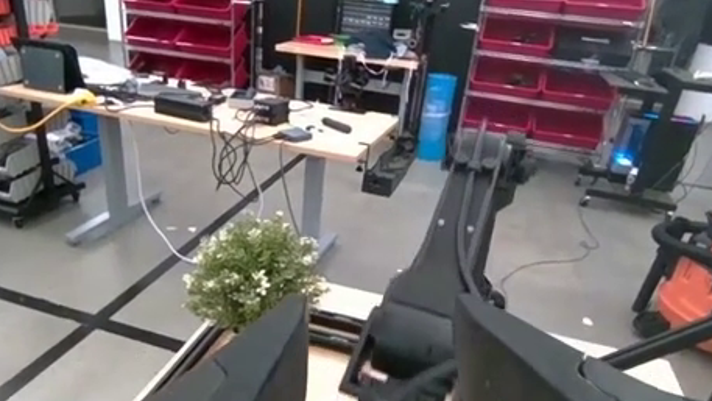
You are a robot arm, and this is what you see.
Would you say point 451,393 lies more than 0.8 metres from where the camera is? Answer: No.
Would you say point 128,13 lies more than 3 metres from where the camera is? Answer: Yes.
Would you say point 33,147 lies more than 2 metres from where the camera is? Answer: Yes.
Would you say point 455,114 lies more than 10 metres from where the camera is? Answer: No.
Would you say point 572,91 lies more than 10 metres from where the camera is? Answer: No.
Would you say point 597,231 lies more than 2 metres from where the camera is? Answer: Yes.
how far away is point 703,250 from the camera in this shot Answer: Approximately 2.27 metres.
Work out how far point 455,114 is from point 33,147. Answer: Approximately 3.44 metres.
